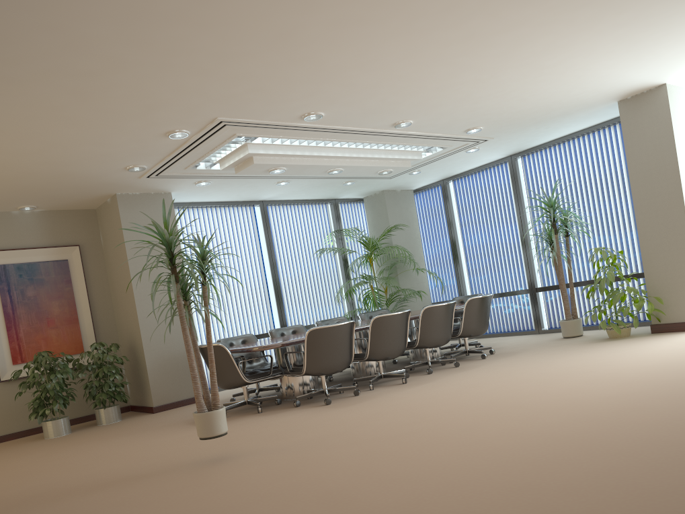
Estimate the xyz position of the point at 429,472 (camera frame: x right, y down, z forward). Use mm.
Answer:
(503, 1246, 3329)

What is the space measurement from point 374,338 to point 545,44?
3.42 metres

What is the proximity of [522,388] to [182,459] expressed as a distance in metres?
3.10

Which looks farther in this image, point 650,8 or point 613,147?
point 613,147

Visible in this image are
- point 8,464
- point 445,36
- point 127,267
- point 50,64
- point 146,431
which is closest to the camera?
point 50,64

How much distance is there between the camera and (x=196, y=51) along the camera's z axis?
14.8 ft

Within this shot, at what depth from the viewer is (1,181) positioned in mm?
6802

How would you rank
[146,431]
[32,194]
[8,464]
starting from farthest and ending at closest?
1. [32,194]
2. [146,431]
3. [8,464]

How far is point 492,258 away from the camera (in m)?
10.8

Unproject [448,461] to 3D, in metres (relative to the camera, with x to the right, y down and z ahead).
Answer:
(0.65, 1.24, 3.49)

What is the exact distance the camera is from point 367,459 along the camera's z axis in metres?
3.84

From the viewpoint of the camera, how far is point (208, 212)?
32.2 feet

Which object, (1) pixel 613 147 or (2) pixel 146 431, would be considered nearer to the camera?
(2) pixel 146 431

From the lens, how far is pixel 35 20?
375cm

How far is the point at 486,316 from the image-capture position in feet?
26.5

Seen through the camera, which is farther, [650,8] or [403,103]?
[403,103]

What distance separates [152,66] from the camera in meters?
4.62

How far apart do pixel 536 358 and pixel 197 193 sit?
536 cm

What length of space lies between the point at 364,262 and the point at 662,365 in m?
6.92

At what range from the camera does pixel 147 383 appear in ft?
26.4

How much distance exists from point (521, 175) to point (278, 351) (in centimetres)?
544

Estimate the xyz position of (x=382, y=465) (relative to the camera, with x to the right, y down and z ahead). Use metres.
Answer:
(0.26, 1.31, 3.64)

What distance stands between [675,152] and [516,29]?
3.54 m
